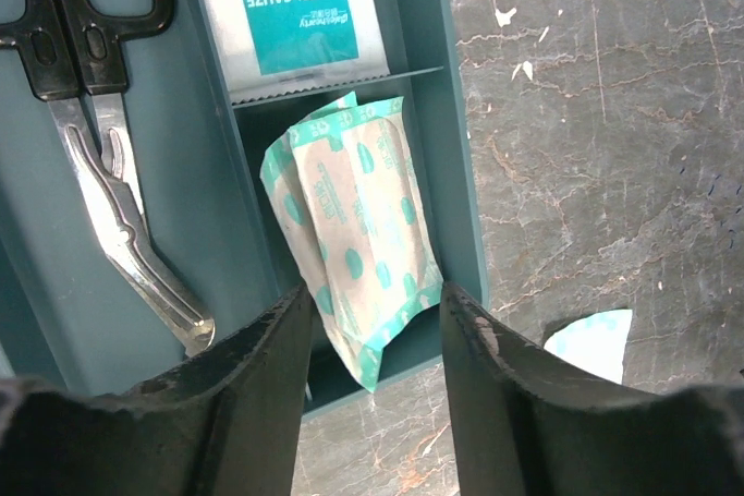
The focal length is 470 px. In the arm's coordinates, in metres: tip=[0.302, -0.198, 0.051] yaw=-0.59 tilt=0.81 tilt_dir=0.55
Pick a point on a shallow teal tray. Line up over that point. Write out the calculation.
Shallow teal tray: at (460, 192)
Going straight down, the gripper lands at: (372, 293)
Offset right in the image ≈ 0.043 m
Offset up in the image ≈ 0.030 m
Image right, in the arm's axes = (cos(yaw), sin(yaw)) = (cos(-0.59), sin(-0.59)) = (0.831, -0.556)
Image up, in the arm's axes = (-sin(yaw), cos(yaw)) = (0.556, 0.831)
Move = offset right · image right + offset up · image up = 0.043 · (0.831, -0.556) + 0.030 · (0.556, 0.831) = (0.052, 0.001) m
Target = tip + move = (0.302, -0.198) + (0.052, 0.001) = (0.354, -0.197) m
Distance to move = √(0.052² + 0.001²) = 0.052 m
Lined up to begin with (within 0.02 m)? 0.052 ≥ 0.02, so no
